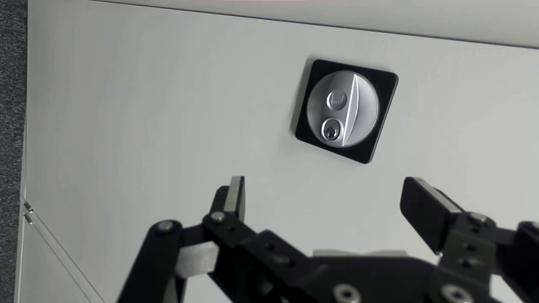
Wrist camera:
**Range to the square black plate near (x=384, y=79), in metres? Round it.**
0.27 metres

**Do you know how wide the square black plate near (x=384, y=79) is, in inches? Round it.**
3 inches

